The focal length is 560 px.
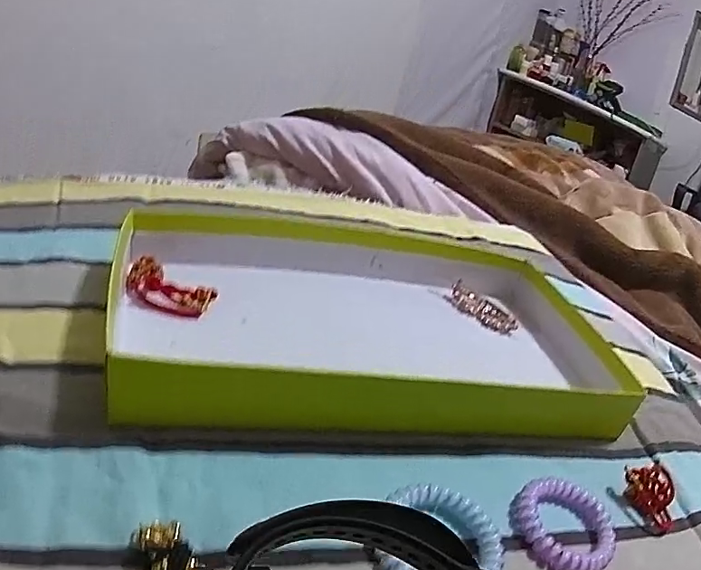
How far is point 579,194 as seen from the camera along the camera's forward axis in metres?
0.924

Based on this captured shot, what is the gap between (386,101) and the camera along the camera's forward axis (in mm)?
1961

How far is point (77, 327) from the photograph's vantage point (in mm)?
252

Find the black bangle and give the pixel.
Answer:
[386, 530]

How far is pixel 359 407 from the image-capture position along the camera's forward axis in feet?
0.741

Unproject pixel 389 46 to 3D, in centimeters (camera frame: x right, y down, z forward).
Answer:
(16.9, -84.7, 183.7)

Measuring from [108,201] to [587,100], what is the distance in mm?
2476

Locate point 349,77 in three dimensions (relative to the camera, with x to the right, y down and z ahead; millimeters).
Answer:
(25, -698, 1775)

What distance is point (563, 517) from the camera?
0.226m

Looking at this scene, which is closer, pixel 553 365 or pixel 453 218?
pixel 553 365

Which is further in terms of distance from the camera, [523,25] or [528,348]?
[523,25]

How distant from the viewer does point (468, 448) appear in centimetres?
24.8

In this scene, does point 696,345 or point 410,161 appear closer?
point 696,345

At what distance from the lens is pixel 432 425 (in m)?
0.243

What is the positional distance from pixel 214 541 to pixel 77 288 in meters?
0.180

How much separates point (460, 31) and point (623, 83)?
36.83 inches

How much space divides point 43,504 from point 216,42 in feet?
4.690

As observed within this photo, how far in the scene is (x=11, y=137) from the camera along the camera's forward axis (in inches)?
42.30
